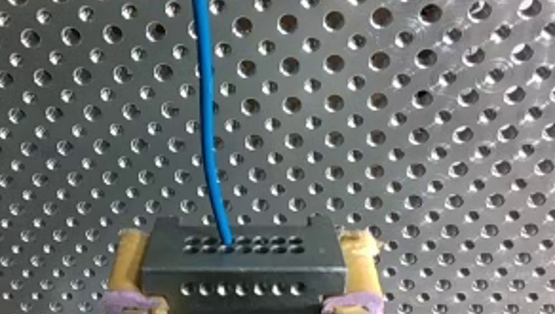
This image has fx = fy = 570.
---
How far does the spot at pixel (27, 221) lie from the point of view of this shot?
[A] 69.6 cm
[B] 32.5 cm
B
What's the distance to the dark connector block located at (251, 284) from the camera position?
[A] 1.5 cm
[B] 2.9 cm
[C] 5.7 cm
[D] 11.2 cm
D
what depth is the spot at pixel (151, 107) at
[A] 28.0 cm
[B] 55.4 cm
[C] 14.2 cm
A
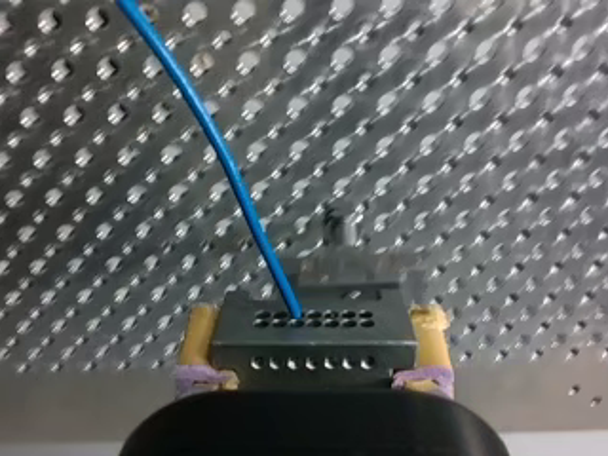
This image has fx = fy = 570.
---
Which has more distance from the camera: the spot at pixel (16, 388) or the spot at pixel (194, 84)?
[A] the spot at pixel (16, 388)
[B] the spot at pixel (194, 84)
A
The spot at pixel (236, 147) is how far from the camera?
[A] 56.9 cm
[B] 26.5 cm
B
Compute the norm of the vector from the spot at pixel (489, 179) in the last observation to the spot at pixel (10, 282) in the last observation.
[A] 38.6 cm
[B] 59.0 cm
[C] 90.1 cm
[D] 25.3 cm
D
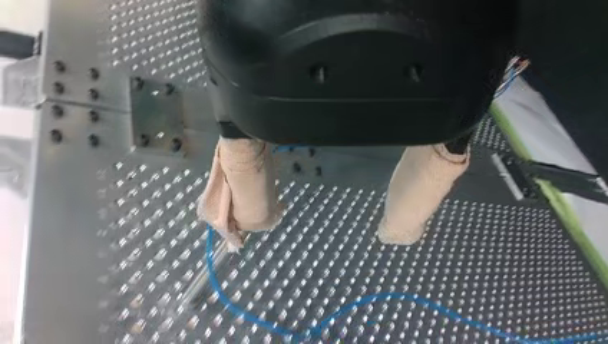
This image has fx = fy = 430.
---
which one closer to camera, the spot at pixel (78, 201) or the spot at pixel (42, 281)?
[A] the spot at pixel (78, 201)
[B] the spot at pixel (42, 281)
B
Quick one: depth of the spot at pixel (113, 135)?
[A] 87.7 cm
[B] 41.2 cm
B
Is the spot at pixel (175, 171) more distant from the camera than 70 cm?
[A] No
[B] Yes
A
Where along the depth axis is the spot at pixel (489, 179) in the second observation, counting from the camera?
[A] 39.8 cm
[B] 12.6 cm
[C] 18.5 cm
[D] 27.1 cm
D
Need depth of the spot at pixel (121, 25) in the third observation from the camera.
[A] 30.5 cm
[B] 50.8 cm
B
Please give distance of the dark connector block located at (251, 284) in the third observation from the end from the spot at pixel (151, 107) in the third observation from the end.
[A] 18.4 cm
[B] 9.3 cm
A
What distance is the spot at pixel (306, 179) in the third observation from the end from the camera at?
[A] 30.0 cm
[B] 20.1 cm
A
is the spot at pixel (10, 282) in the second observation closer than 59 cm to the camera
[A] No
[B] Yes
B
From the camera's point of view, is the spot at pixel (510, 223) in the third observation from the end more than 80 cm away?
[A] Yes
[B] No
B
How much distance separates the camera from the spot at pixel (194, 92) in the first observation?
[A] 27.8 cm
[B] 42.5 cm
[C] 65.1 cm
A
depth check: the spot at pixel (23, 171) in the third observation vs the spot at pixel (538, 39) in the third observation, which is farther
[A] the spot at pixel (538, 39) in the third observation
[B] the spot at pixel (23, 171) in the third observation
A
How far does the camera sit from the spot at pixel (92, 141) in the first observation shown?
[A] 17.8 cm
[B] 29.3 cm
B
